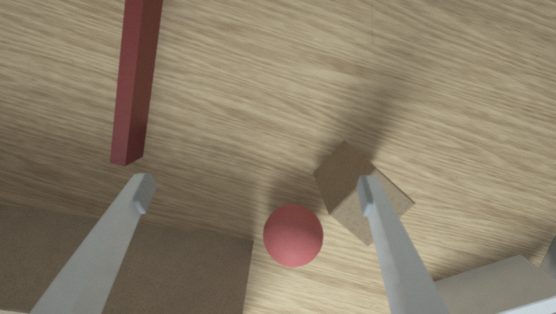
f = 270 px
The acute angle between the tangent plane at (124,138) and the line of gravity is 89 deg.
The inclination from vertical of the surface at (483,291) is 0 deg.
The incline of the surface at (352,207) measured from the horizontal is 0 deg.
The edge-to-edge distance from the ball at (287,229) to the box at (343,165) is 0.7 inches.
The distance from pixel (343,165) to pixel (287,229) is 2.1 inches.
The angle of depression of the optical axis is 75 deg.
